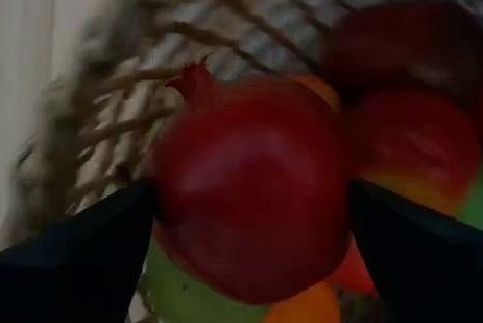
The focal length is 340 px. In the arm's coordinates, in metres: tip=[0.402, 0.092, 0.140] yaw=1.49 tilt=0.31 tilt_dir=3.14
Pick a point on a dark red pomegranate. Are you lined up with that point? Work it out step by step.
Dark red pomegranate: at (249, 177)
Where the gripper would land: (256, 197)
Gap right in the image ≈ -0.003 m
Gap up in the image ≈ 0.009 m
Image right, in the arm's axes = (cos(yaw), sin(yaw)) = (cos(1.49), sin(1.49)) = (0.081, 0.997)
Image up, in the arm's axes = (-sin(yaw), cos(yaw)) = (-0.997, 0.081)
Move = gap right × image right + gap up × image up = -0.003 × (0.081, 0.997) + 0.009 × (-0.997, 0.081) = (-0.009, -0.002) m
New position = tip + move = (0.402, 0.092) + (-0.009, -0.002) = (0.393, 0.090) m
Distance to move = √((-0.009)² + (-0.002)²) = 0.009 m
Lined up (within 0.02 m)? 0.009 < 0.02, so yes
